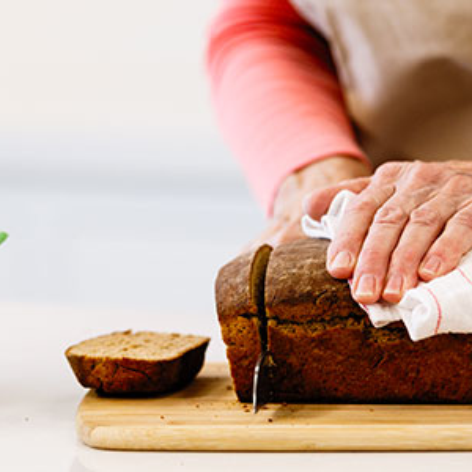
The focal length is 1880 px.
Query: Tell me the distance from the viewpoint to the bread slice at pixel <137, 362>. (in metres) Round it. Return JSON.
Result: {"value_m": 1.3}
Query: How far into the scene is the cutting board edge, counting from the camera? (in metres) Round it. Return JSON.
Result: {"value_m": 1.2}
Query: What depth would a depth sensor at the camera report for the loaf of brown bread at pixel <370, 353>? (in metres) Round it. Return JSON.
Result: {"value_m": 1.3}
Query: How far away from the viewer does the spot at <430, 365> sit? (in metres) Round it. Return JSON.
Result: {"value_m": 1.3}
